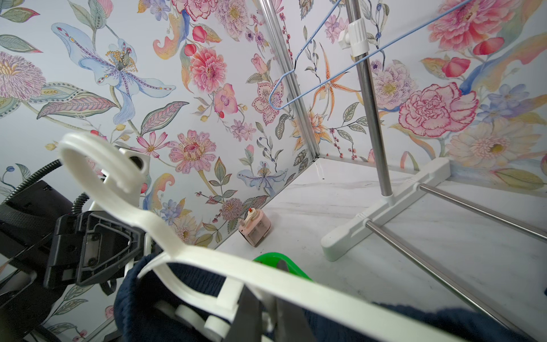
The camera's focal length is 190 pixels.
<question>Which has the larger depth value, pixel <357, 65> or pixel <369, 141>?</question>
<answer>pixel <369, 141></answer>
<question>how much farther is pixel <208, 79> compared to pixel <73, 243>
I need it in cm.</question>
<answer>about 44.0 cm</answer>
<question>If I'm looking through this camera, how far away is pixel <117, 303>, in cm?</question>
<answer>about 11.1 cm</answer>
